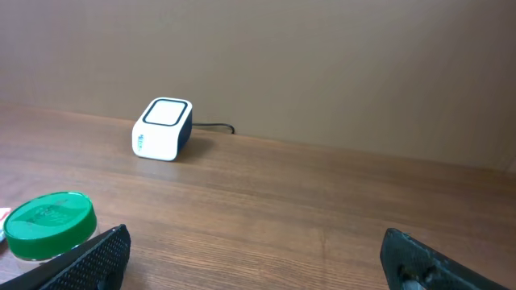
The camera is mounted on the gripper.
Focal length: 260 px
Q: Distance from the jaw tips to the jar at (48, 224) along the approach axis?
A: 4.0 inches
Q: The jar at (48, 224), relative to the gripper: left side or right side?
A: left
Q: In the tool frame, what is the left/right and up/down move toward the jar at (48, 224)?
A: 7.0 inches left, 3.3 inches down
